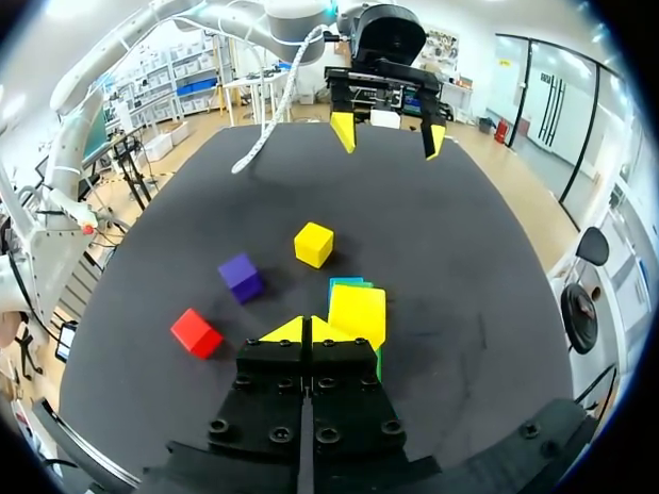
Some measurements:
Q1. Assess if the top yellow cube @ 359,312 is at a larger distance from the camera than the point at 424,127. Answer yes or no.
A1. No.

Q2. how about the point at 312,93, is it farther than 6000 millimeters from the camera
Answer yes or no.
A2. No.

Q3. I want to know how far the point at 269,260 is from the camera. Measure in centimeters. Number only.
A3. 24.2

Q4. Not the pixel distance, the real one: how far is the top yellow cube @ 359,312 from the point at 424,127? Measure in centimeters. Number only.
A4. 20.8

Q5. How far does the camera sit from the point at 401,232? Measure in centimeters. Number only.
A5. 27.7

